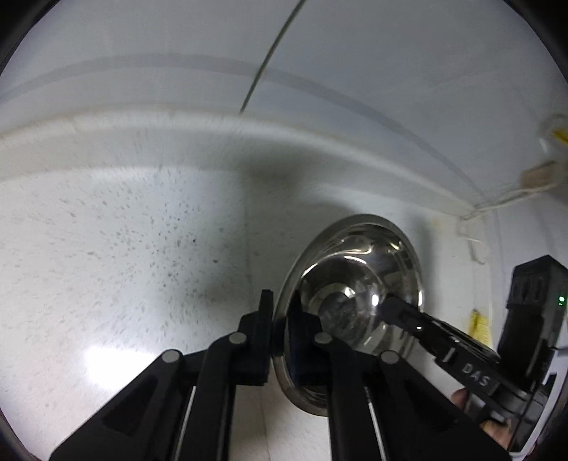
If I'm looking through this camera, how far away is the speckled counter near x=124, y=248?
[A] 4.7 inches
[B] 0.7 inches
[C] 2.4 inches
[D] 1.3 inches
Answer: [A] 4.7 inches
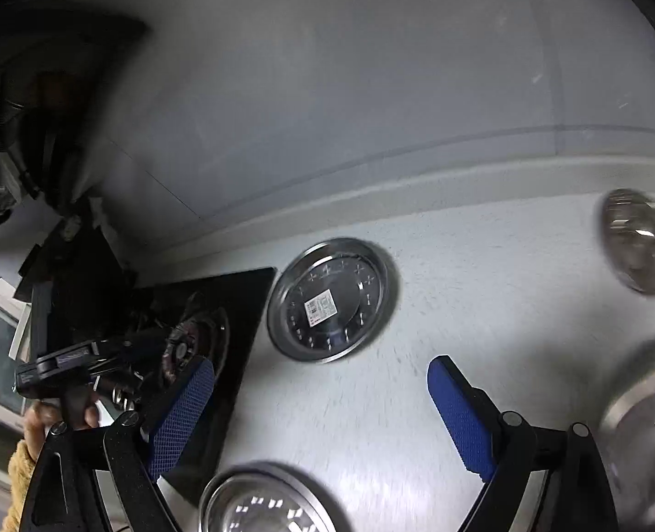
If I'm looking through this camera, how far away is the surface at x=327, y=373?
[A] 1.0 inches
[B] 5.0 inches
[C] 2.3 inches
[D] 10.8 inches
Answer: [D] 10.8 inches
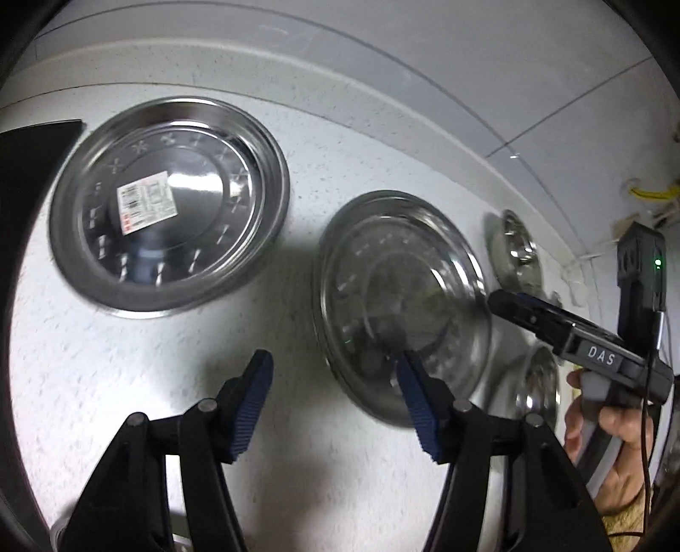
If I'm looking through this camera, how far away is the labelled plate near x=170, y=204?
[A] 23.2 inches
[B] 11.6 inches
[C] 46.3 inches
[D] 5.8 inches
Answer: [D] 5.8 inches
